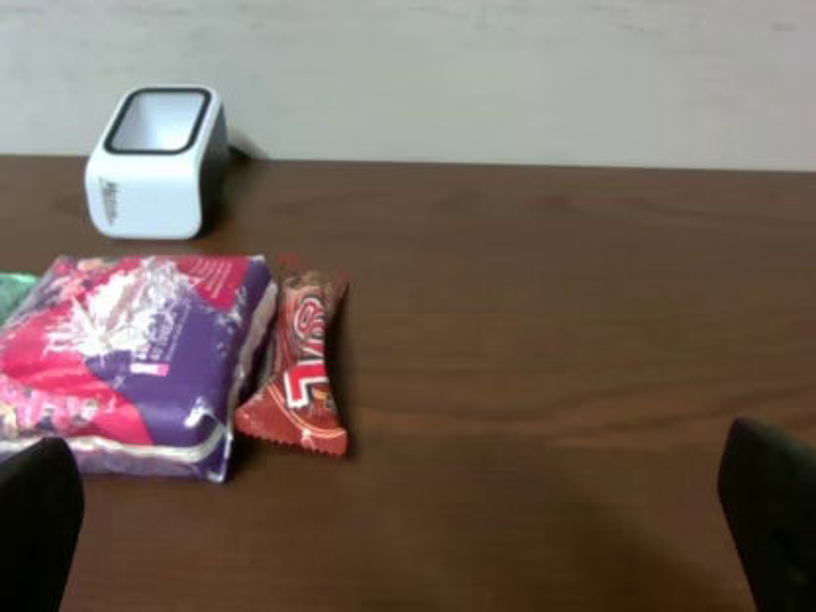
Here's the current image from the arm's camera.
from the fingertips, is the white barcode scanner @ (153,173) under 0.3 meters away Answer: no
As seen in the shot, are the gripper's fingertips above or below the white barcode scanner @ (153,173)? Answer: below
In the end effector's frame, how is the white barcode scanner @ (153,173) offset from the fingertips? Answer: left by 0.170 meters, then down by 0.064 meters, then forward by 0.367 meters
